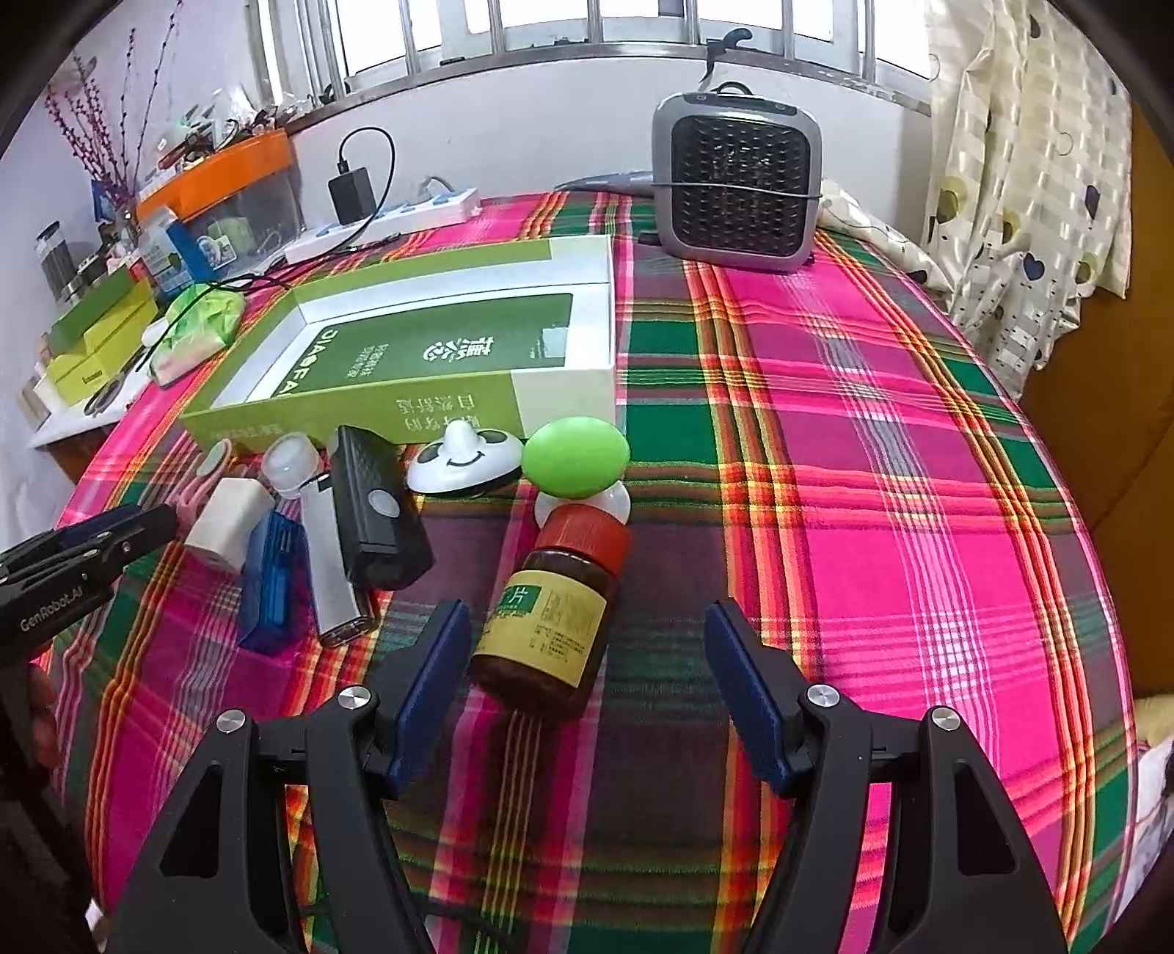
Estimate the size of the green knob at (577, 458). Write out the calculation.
Real size ≈ 3.3 cm
Edges: (522, 458), (629, 458)
Size in pixels = 629 - 522 = 107 px
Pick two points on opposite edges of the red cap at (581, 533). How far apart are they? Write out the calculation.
Real size ≈ 2.4 cm
Edges: (546, 521), (627, 549)
Size in pixels = √((627 - 546)² + (549 - 521)²) = 86 px
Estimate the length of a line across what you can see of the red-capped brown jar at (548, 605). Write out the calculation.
Real size ≈ 2.7 cm
Edges: (504, 588), (604, 627)
Size in pixels = √((604 - 504)² + (627 - 588)²) = 107 px
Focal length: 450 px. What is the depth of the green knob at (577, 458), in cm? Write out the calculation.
Depth = focal length × real size / size in pixels = 450 × 3.3 / 107 = 13.9 cm
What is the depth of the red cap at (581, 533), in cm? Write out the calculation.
Depth = focal length × real size / size in pixels = 450 × 2.4 / 86 = 12.6 cm
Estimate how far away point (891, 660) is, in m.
0.11
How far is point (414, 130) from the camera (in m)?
0.49
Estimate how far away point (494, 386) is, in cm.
16.3
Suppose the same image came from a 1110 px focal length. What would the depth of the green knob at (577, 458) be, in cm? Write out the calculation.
Depth = focal length × real size / size in pixels = 1110 × 3.3 / 107 = 34.2 cm
